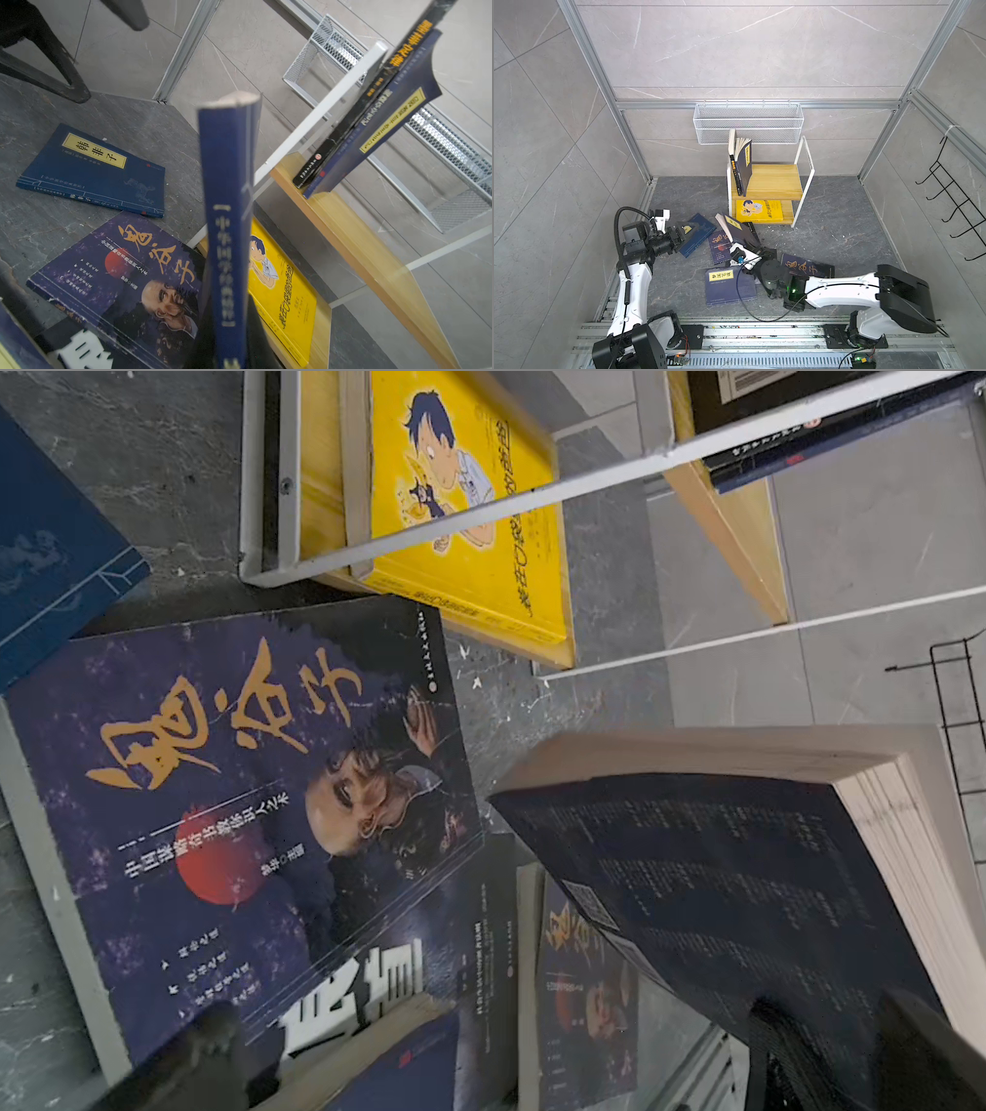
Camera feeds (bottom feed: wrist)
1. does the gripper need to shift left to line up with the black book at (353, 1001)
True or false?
True.
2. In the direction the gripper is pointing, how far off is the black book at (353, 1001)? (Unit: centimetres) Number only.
14.4
